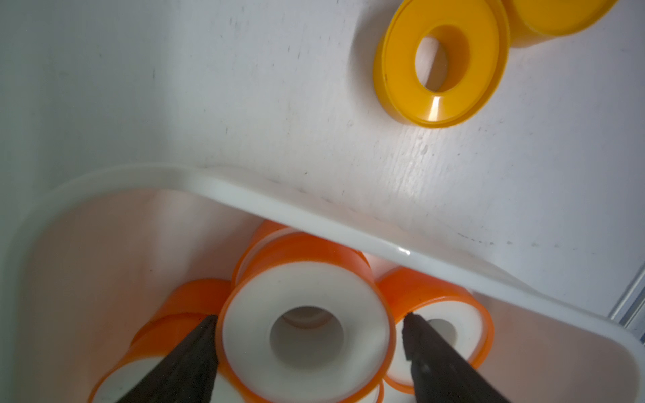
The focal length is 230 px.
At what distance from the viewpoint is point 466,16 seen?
9.6cm

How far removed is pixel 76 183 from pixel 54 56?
0.317 feet

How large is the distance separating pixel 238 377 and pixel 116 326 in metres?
0.063

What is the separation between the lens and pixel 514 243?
0.483ft

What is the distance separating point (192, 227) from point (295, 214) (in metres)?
0.092

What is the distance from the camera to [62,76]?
0.107 meters

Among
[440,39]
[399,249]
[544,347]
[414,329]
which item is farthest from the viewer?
[544,347]

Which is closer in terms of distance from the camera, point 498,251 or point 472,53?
point 472,53

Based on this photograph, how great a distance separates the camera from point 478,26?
3.80 inches

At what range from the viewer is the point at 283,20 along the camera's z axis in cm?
10.5

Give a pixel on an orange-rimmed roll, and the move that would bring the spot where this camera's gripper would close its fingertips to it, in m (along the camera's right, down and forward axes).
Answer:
(307, 284), offset (-0.004, -0.020, -0.011)

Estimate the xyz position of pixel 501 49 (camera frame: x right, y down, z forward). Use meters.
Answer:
(0.080, -0.061, 0.099)

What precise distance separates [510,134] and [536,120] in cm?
1.6

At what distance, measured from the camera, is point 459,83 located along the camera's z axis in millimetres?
103

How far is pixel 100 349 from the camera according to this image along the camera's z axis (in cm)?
9.8

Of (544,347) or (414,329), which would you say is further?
(544,347)

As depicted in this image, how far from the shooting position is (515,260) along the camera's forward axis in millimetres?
151

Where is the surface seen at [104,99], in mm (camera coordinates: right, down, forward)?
(-105, -46, 110)
